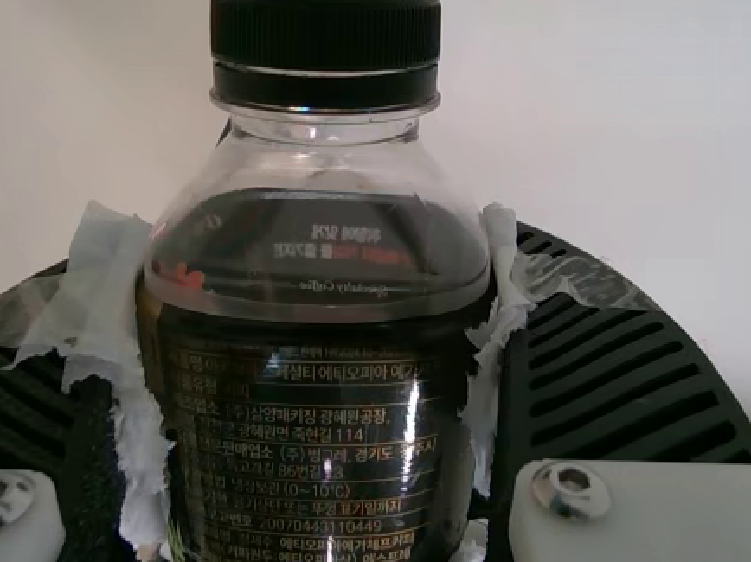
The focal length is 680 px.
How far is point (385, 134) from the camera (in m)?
0.104
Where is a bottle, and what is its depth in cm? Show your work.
Pixel: (305, 422)
Endpoints: (137, 314), (485, 314)
Span in the image = 485 - 137 = 348 px
Real span ≈ 5.2 cm
Depth = focal length · real span / span in the image = 680 · 5.2 / 348 = 10.2 cm
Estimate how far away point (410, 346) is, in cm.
9.4
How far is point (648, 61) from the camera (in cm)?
59.5
